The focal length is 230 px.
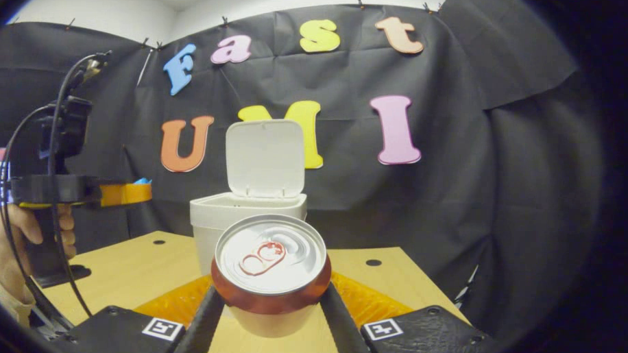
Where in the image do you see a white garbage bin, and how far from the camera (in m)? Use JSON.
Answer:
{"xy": [244, 210], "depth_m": 0.322}

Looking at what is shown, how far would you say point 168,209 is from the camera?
897 mm

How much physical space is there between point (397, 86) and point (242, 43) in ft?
2.667

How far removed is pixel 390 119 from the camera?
0.777 m

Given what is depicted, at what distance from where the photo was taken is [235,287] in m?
0.089

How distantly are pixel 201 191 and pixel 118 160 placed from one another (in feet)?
1.908

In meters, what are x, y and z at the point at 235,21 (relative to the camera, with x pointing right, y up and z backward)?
(-0.410, 1.072, -0.936)

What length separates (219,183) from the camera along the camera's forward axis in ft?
2.891

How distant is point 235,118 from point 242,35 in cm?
58.9

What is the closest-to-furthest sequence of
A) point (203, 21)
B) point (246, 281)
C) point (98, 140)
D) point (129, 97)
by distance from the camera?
point (246, 281), point (98, 140), point (129, 97), point (203, 21)

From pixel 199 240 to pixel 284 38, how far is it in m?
1.066

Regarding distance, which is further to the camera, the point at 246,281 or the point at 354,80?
the point at 354,80

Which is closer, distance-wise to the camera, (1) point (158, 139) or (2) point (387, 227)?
(2) point (387, 227)

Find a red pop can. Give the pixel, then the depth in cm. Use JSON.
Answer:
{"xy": [271, 263], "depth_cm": 10.1}

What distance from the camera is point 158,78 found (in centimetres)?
94.4

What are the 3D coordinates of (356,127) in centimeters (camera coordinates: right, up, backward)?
(16.8, 21.1, -82.0)

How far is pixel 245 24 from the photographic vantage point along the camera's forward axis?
92.4 cm

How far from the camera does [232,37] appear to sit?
0.926 meters

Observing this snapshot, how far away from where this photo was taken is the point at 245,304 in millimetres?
88
